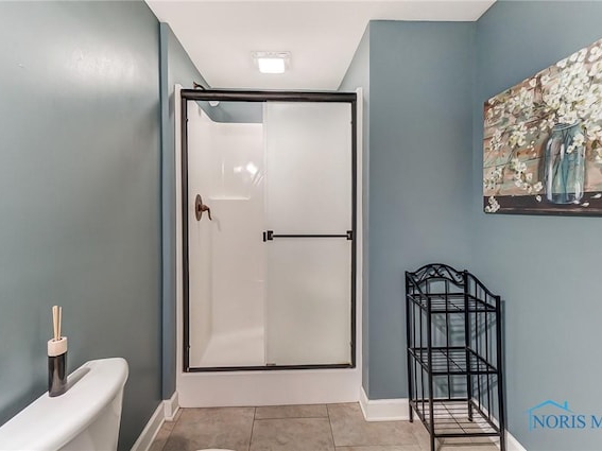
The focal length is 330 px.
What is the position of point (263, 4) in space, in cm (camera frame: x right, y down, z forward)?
(-20, -121, 180)

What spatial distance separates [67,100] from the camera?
1144mm

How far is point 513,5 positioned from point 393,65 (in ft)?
2.02

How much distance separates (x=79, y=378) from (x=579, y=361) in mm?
1826

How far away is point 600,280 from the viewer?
47.2 inches

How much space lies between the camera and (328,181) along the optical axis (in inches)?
87.5

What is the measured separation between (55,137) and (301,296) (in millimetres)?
1632

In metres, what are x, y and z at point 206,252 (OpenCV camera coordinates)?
(-0.75, 0.21, 2.61)

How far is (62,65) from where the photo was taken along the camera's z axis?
1.11 m

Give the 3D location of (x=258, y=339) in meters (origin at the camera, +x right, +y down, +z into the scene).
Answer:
(-0.33, 0.89, 2.58)

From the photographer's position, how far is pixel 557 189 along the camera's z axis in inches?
51.8

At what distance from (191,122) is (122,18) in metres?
0.76

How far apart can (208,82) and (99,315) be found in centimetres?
226

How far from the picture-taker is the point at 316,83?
9.66ft

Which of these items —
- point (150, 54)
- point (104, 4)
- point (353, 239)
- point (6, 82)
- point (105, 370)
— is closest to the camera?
point (6, 82)

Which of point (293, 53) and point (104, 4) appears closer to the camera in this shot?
point (104, 4)

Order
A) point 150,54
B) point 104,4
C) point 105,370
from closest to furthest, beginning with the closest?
point 105,370 < point 104,4 < point 150,54

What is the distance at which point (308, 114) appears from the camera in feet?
7.27

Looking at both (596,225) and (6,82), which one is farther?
(596,225)

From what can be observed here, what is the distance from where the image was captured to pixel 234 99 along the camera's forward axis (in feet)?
6.93

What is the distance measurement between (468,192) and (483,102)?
0.52 meters

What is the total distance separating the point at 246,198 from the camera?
9.25ft

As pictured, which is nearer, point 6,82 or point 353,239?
point 6,82
